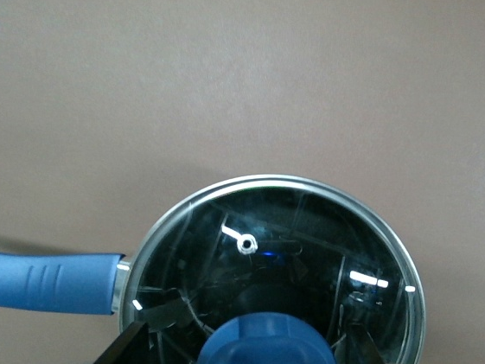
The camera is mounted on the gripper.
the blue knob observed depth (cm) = 14
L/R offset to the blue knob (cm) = 1 to the right
